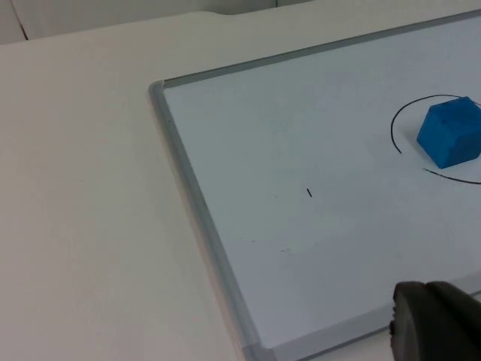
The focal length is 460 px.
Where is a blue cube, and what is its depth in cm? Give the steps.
Pixel: (451, 131)
Endpoints: (442, 103), (460, 163)
Span in pixels = sqrt((460 - 442)^2 + (163 - 103)^2) = 63 px
Physical span: about 6.8 cm
Depth = focal length * physical span / span in pixels = 460 * 6.8 / 63 = 49.7 cm
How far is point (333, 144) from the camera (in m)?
0.530
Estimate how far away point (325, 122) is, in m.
0.555
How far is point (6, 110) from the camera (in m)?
0.573
